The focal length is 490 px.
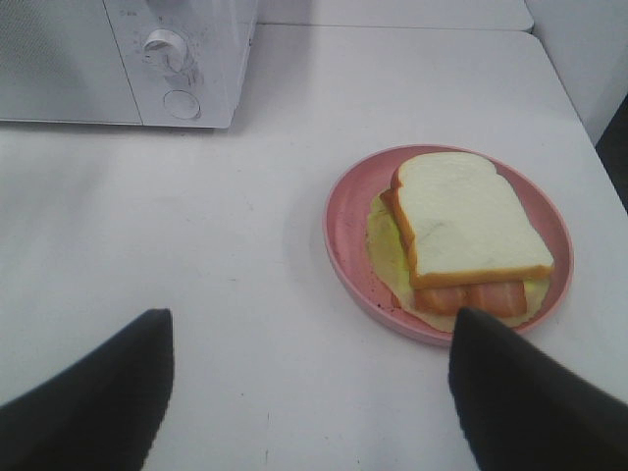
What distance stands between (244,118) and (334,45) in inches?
7.30

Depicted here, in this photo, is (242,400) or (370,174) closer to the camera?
(242,400)

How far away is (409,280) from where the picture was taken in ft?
1.250

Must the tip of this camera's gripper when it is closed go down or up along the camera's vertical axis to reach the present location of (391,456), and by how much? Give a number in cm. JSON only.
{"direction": "down", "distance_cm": 12.6}

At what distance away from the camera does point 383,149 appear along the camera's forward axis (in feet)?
1.708

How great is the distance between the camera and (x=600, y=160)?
1.681 feet

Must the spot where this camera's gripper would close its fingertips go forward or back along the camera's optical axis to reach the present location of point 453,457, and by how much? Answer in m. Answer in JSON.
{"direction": "forward", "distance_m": 0.203}

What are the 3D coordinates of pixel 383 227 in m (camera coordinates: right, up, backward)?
(0.060, -0.010, -0.420)

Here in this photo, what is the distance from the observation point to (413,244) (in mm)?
377

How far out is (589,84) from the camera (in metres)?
0.542

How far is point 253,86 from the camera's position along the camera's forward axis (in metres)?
0.590

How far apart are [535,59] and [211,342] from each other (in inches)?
21.13

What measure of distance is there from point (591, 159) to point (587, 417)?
20.21 inches

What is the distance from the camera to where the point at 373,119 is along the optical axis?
0.553 meters

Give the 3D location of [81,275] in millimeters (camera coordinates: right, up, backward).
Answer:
(-194, -50, -414)

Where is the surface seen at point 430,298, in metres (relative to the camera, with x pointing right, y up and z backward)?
(0.089, -0.063, -0.374)

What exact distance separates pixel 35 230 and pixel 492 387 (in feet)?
1.477

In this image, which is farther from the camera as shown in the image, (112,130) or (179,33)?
(112,130)

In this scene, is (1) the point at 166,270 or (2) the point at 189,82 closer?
(1) the point at 166,270

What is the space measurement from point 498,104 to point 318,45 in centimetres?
24.3

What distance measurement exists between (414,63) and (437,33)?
0.081 metres

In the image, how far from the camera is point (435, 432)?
334 mm

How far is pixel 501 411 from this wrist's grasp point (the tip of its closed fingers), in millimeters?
44

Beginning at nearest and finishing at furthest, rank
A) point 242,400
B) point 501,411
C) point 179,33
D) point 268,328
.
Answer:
point 501,411 < point 242,400 < point 268,328 < point 179,33

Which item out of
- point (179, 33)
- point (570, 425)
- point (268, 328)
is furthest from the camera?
point (179, 33)

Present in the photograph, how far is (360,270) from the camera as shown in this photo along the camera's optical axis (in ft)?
1.328

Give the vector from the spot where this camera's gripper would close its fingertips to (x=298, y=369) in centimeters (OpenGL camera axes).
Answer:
(-1.1, -8.1, -24.0)
